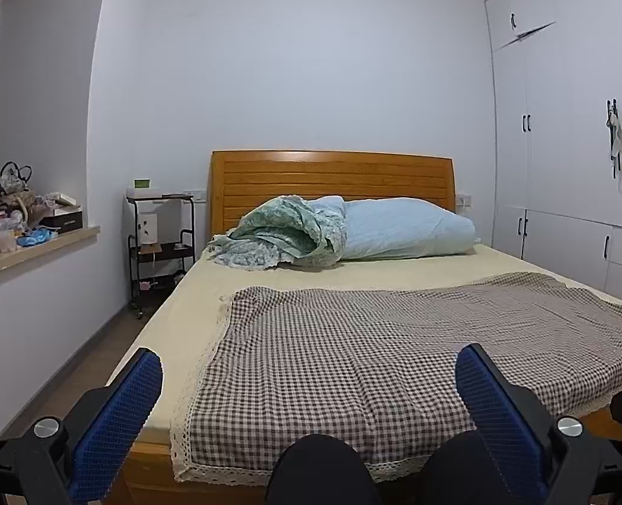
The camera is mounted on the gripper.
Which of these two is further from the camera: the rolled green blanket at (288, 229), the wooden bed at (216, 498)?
The rolled green blanket
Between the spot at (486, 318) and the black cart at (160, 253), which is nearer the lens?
The spot at (486, 318)
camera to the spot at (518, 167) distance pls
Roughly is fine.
About 2.4 metres
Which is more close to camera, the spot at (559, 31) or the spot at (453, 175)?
The spot at (559, 31)
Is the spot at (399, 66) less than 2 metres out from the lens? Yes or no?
No
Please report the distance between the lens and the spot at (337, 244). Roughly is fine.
About 1.6 metres
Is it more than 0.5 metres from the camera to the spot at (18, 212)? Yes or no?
Yes
